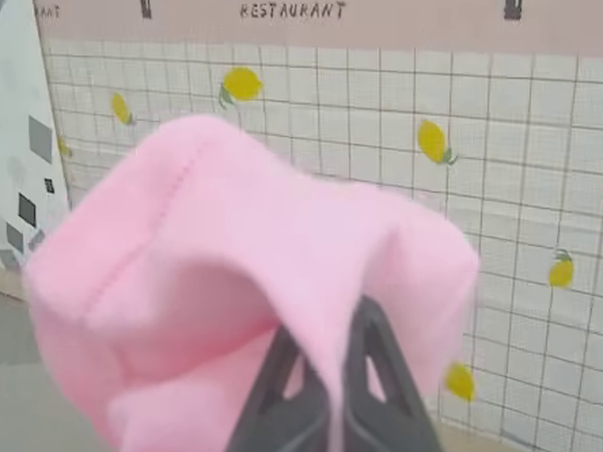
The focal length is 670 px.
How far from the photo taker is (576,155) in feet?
2.52

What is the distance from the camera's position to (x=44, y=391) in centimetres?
63.2

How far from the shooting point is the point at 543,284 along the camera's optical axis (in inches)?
32.91

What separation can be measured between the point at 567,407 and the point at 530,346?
0.09 metres

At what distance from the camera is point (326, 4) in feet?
2.94

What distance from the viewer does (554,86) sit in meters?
0.76

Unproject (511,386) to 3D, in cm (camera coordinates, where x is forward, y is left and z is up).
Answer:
(91.1, -29.0, -22.0)

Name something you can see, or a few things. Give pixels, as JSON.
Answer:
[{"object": "pink cloth", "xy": [175, 308]}]

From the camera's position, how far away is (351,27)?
0.89 metres

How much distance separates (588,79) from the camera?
0.74 metres

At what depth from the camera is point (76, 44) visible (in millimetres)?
1202

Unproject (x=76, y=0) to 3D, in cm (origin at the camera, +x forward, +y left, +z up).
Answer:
(116.7, 38.1, 38.5)
